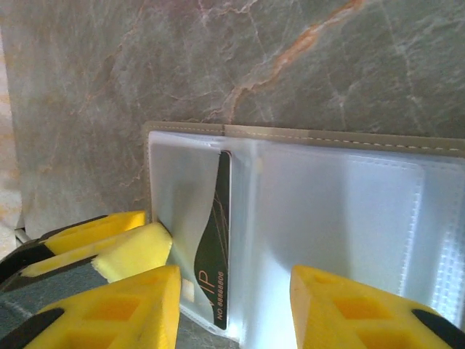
Query: What is the position of the dark credit card in millimetres, measured from the camera along the axes x right, y down, z forward?
Result: [-9, 42, 132]
